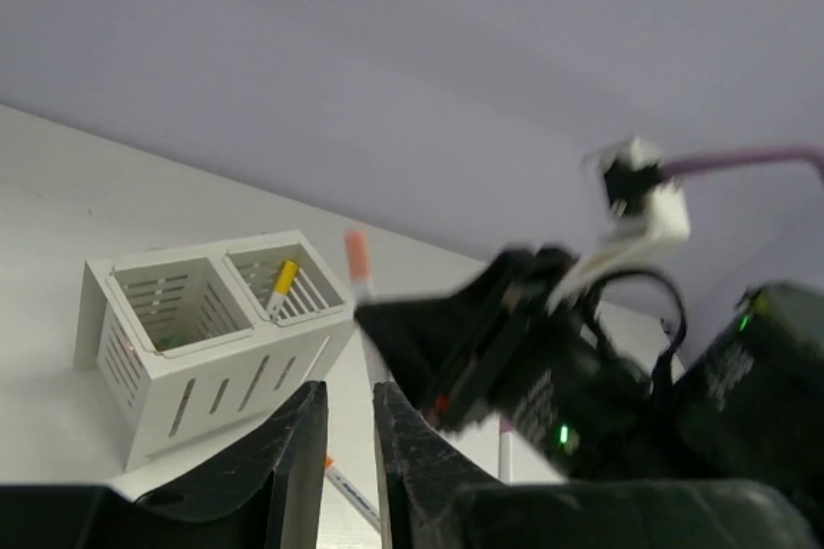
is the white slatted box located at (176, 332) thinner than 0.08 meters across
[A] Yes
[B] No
[B] No
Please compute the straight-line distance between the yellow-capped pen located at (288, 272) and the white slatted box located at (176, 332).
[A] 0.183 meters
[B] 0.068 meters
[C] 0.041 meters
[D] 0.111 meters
[D] 0.111 meters
